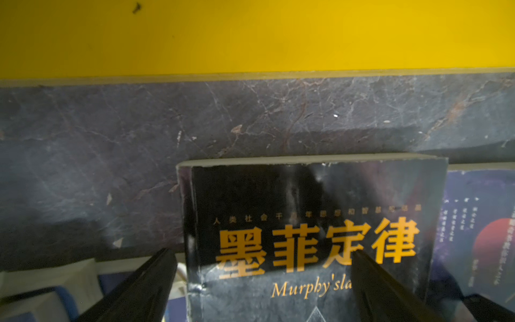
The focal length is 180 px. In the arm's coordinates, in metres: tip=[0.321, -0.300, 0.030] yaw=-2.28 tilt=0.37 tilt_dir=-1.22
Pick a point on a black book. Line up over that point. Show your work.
Black book: at (279, 217)
Going straight down, the gripper lands at: (259, 257)
Gap right in the image ≈ 0.011 m
Gap up in the image ≈ 0.021 m
Image right, in the arm's axes = (cos(yaw), sin(yaw)) = (cos(-2.28), sin(-2.28)) = (-0.651, -0.759)
Image up, in the arm's axes = (-sin(yaw), cos(yaw)) = (0.759, -0.651)
Move = gap right × image right + gap up × image up = 0.011 × (-0.651, -0.759) + 0.021 × (0.759, -0.651) = (0.009, -0.022) m
New position = tip + move = (0.321, -0.300) + (0.009, -0.022) = (0.330, -0.322) m
Length of the move = √(0.009² + (-0.022)²) = 0.024 m
Lined up to begin with (within 0.02 m)? 0.024 ≥ 0.02, so no
